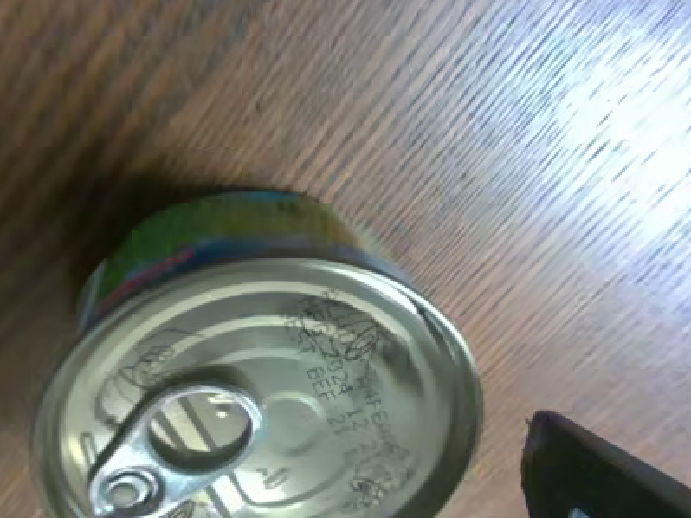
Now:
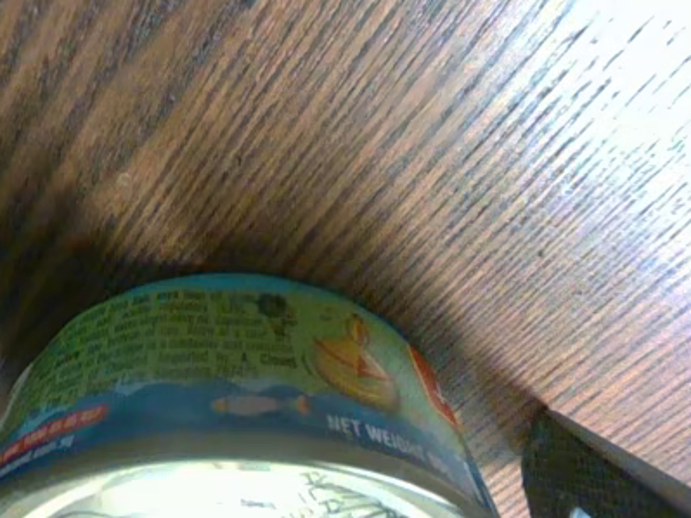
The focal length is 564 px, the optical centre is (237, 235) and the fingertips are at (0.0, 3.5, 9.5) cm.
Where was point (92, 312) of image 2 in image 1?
[155, 218]
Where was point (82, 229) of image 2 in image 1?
[142, 162]
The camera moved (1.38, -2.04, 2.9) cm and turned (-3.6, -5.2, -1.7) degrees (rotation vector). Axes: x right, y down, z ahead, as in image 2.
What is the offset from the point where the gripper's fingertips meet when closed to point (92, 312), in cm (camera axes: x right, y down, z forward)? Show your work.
In image 1: (155, 218)
Lens distortion: small
With the camera's turn undone = (155, 218) rotated by (3.6, 5.2, 1.7) degrees = (208, 181)
Parallax in y = 181 - 312 = -131 px
Pixels from centre = 181 - 235 = -54 px
Depth = (focal length * move down - pixels from centre * move ahead) / parallax = (564 * (-2.04) - (-54) * 2.9) / (-131) = (-1150.56 - (-156.6)) / (-131) = -993.96 / (-131) = 7.6 cm
Right of the camera = (x - centre x) * depth / focal length = (92 - 237) * 7.6 / 564 = -2.0 cm
Down from the camera = (y - centre y) * depth / focal length = (312 - 235) * 7.6 / 564 = 1.0 cm
Offset = (right, down, depth) - fingertips = (-2.0, 1.0, 7.6) - (0.0, 3.5, 9.5) = (-2.0, -2.5, -1.9) cm
Between the fingers? no
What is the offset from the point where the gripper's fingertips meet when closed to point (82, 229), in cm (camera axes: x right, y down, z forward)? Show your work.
In image 1: (142, 162)
Lens distortion: small
With the camera's turn undone = (142, 162) rotated by (3.6, 5.2, 1.7) degrees = (196, 125)
Parallax in x = 196 - 82 = 114 px
Pixels from centre = 196 - 237 = -41 px
Depth = (focal length * move right - pixels from centre * move ahead) / parallax = (564 * 1.38 - (-41) * 2.9) / 114 = (778.32 - (-118.9)) / 114 = 897.22 / 114 = 7.9 cm
Right of the camera = (x - centre x) * depth / focal length = (82 - 237) * 7.9 / 564 = -2.2 cm
Down from the camera = (y - centre y) * depth / focal length = (229 - 235) * 7.9 / 564 = -0.1 cm
Offset = (right, down, depth) - fingertips = (-2.2, -0.1, 7.9) - (0.0, 3.5, 9.5) = (-2.2, -3.6, -1.6) cm
Between the fingers? no
